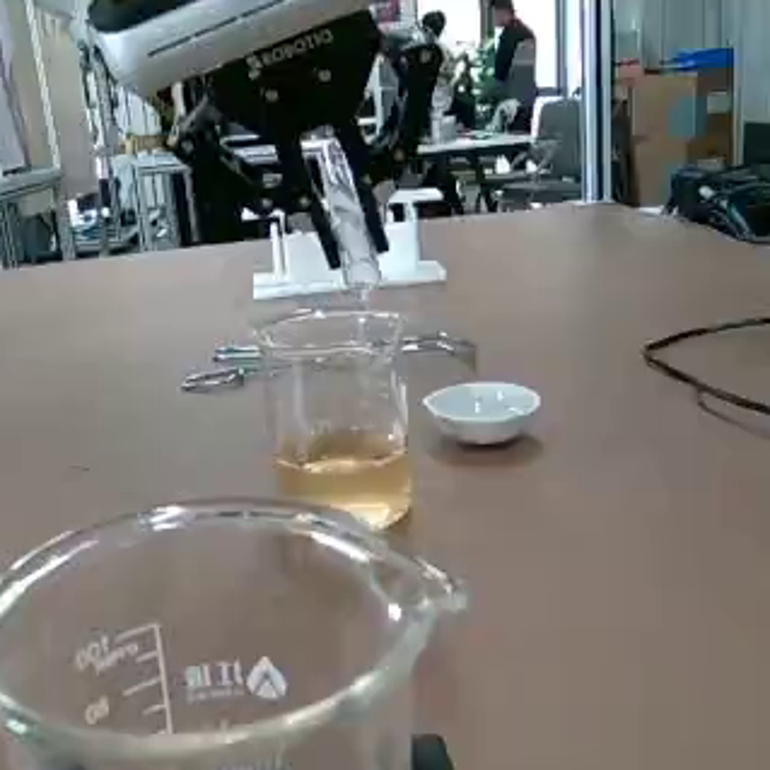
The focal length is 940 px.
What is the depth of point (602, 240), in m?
1.202
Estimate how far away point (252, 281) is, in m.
1.183
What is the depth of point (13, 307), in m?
1.191
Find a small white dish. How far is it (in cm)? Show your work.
Position in the image: (476, 411)
Endpoints: (430, 413), (534, 413)
Size in the image = 534 − 430 = 104 px
Real size ≈ 5.9 cm
Depth = focal length × real size ÷ size in the image = 940 × 5.9 ÷ 104 = 53.3 cm
